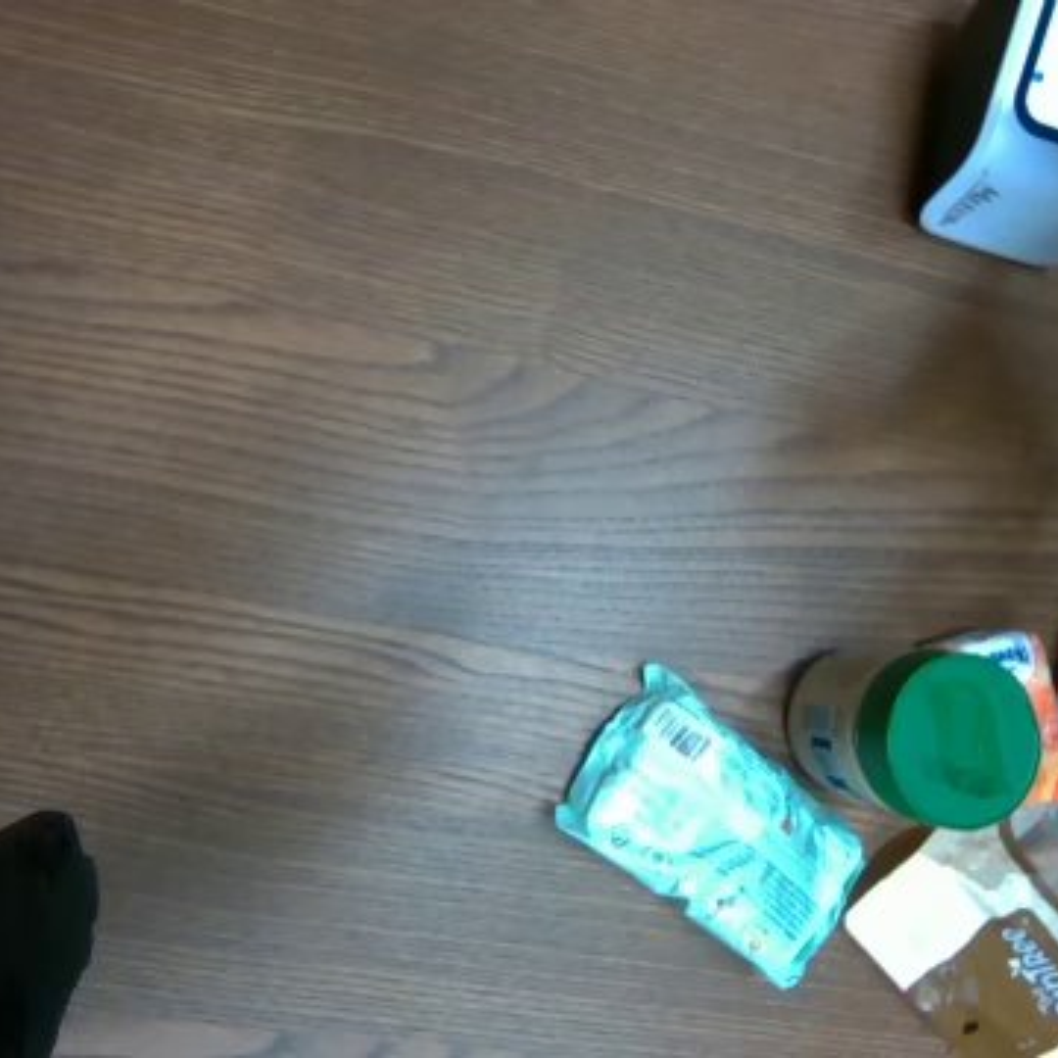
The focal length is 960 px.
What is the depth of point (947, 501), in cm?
45.8
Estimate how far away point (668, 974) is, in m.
0.405
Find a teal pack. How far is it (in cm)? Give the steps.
Location: (683, 806)
Endpoints: (598, 738), (841, 913)
Size in the image = √((841 − 598)² + (913 − 738)²) = 299 px
Real size ≈ 12.2 cm
Distance = focal length × real size ÷ size in the image = 960 × 12.2 ÷ 299 = 39.2 cm
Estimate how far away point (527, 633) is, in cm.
40.8
